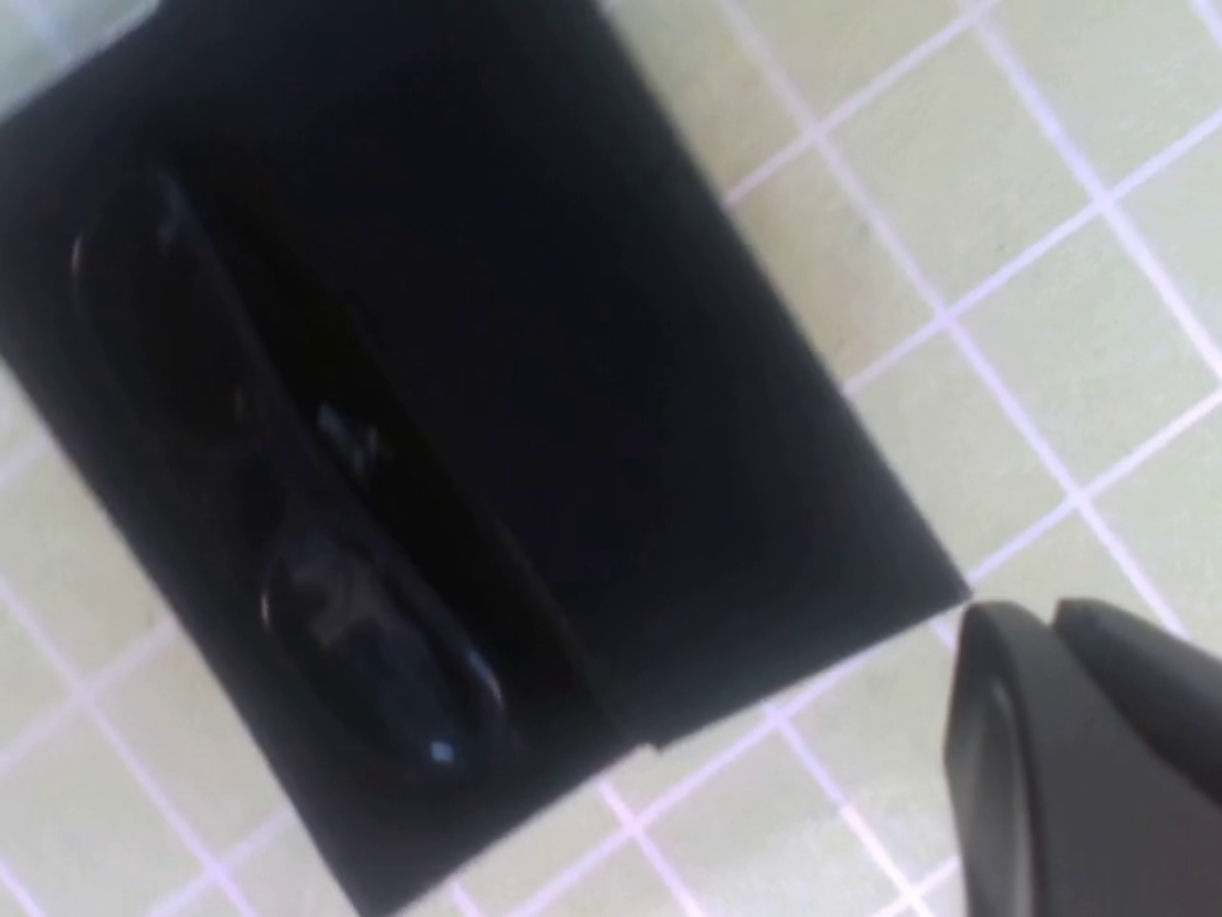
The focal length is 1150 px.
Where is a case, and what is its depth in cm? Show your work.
Position in the image: (629, 421)
Endpoints: (145, 569), (717, 202)
Span in pixels = √((717 − 145)² + (569 − 202)²) = 680 px
Physical span ≈ 12.7 cm
Distance = focal length × physical span ÷ span in pixels = 1150 × 12.7 ÷ 680 = 21.5 cm
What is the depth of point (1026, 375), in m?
0.26
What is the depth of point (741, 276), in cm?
19.3
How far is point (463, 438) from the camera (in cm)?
21.2
